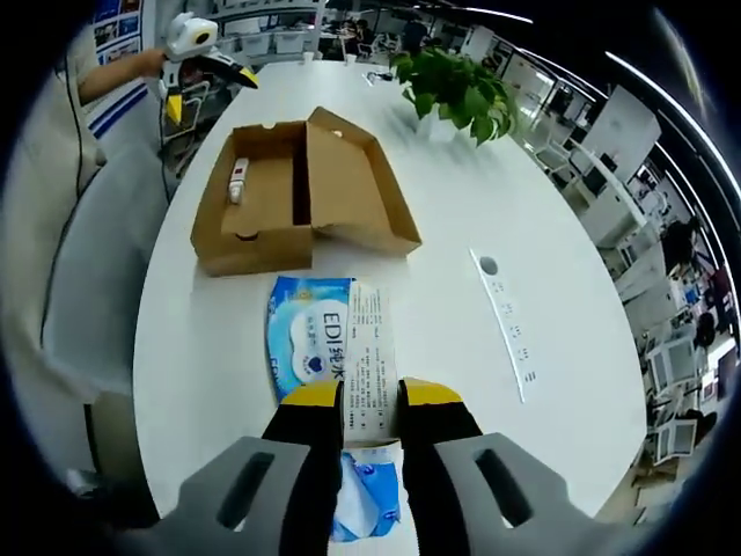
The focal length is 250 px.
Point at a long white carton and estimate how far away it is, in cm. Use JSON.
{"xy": [371, 353], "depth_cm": 12.4}
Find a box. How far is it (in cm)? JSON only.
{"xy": [295, 192], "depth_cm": 40.8}
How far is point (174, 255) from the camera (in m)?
0.302
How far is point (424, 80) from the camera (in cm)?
45.2
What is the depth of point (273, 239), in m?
0.266
